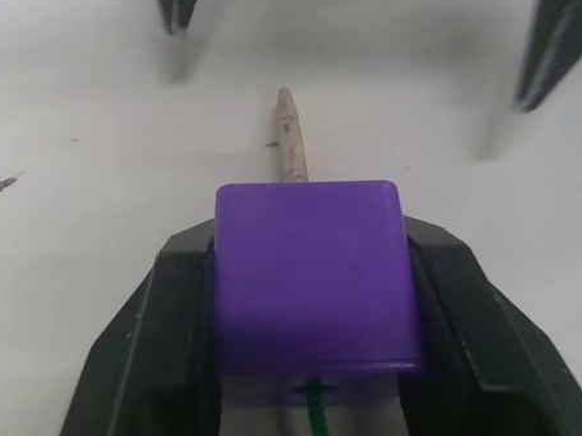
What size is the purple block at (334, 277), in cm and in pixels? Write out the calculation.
Real span ~ 2.7 cm
Edge pixels: (216, 280), (411, 276)
Span in the image = sqrt((411 - 216)**2 + (280 - 276)**2) = 195 px
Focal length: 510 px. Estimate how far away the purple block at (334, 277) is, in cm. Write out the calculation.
Depth = focal length * real span / span in the image = 510 * 2.7 / 195 = 7.1 cm
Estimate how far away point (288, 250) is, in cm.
7.3
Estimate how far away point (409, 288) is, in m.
0.070
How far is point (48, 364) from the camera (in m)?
0.089
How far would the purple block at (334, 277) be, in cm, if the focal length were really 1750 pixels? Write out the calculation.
Depth = focal length * real span / span in the image = 1750 * 2.7 / 195 = 24.2 cm
